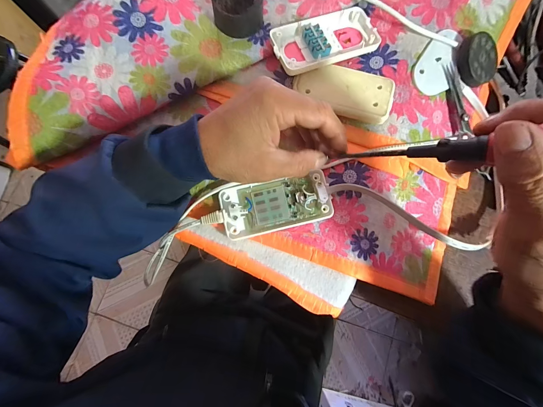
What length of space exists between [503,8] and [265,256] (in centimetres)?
43.8

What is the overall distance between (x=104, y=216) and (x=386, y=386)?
1.211 meters

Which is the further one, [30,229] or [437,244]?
[437,244]

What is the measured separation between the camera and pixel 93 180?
0.203 meters

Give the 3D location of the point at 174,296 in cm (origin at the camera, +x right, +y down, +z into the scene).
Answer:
(-20.5, 19.6, 52.6)

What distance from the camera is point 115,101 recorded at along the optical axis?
0.270 m

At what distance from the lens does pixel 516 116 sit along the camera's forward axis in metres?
0.146

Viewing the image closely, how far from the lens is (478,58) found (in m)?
0.288

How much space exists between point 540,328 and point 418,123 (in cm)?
22.6

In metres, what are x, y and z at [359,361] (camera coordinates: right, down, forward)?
(0.366, 0.652, 1.007)

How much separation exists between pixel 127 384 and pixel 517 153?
35.5 centimetres

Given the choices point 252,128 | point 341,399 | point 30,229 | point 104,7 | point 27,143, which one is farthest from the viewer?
point 341,399

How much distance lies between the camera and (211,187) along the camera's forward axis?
0.291m

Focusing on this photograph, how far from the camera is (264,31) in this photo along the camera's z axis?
30.3 centimetres

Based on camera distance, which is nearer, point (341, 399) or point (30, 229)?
point (30, 229)

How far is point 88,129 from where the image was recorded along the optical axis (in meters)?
0.272

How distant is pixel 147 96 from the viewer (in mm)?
278

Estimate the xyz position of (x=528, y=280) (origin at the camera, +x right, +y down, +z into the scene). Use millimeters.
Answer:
(151, 45, 142)

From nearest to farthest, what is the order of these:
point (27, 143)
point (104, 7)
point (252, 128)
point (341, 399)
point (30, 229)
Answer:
point (252, 128) → point (30, 229) → point (27, 143) → point (104, 7) → point (341, 399)

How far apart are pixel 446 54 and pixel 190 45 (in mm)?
303

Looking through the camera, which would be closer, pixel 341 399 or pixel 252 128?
pixel 252 128

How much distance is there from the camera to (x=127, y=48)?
11.04 inches

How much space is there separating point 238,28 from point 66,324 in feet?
1.201
